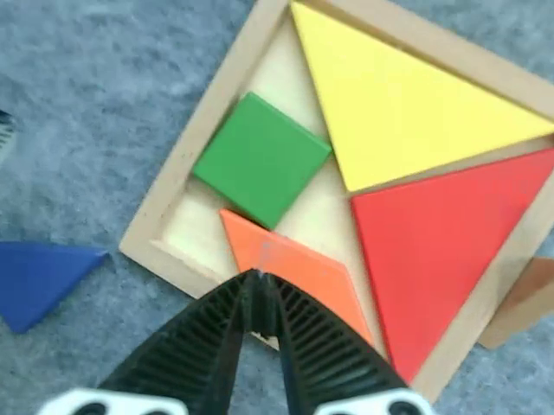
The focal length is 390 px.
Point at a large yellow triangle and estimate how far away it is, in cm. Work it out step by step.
Position in the image: (398, 104)
Endpoints: (366, 188), (425, 63)
Apparent size = √((425 − 366)² + (188 − 63)²) = 138 px
Physical size ≈ 4.4 cm
Distance = focal length × physical size / apparent size = 390 × 4.4 / 138 = 12.4 cm
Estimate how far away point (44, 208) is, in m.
0.152
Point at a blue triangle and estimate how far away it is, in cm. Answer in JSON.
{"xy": [38, 277], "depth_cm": 14.4}
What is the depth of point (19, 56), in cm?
15.2
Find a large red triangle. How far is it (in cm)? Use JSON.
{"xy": [433, 251], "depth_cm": 12.7}
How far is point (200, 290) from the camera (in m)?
0.138
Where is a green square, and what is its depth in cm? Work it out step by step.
Position in the image: (260, 158)
Endpoints: (218, 128), (301, 190)
Apparent size = √((301 − 218)² + (190 − 128)²) = 104 px
Physical size ≈ 3.6 cm
Distance = focal length × physical size / apparent size = 390 × 3.6 / 104 = 13.5 cm
